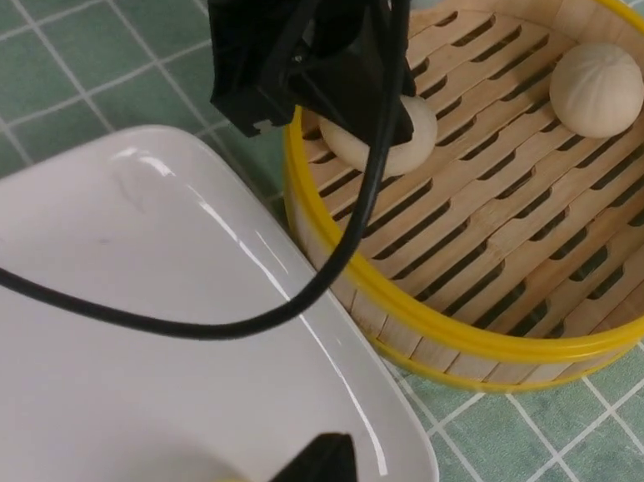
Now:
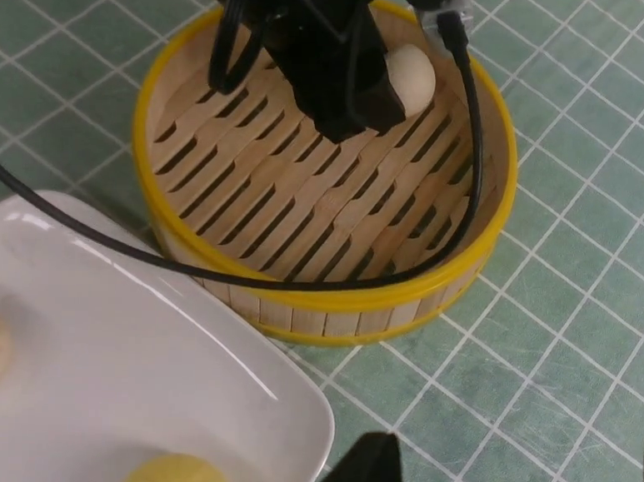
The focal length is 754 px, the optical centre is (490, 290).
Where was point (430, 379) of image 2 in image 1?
[556, 454]
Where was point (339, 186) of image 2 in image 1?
[503, 198]
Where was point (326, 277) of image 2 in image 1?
[465, 305]
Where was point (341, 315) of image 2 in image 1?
[475, 358]
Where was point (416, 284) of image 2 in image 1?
[574, 345]
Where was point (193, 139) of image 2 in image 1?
hidden
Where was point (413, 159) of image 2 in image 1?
[594, 186]
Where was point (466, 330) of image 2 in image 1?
[610, 405]
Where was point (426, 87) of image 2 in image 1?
[631, 107]
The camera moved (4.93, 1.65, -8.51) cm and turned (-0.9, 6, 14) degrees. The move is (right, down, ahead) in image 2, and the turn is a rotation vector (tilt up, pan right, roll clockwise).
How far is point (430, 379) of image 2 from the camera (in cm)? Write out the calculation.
Same point in image 1: (556, 454)
Lens distortion: small
Without the rotation = (556, 454) rotated by (0.9, -6, -14) degrees = (513, 430)
Disparity in x = 513 − 430 = 83 px
Pixels from centre = 513 − 490 = 23 px
Depth = (focal length × move right − pixels from centre × move ahead) / disparity = (754 × 4.93 − 23 × (-8.51)) / 83 = (3717.22 − (-195.73)) / 83 = 3912.95 / 83 = 47.1 cm
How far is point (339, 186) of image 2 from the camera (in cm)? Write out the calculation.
Same point in image 1: (503, 198)
Lens distortion: small
Without the rotation = (503, 198) rotated by (0.9, -6, -14) degrees = (400, 195)
Disparity in x = 400 − 339 = 61 px
Pixels from centre = 400 − 490 = -90 px
Depth = (focal length × move right − pixels from centre × move ahead) / disparity = (754 × 4.93 − (-90) × (-8.51)) / 61 = (3717.22 − 765.9) / 61 = 2951.32 / 61 = 48.4 cm
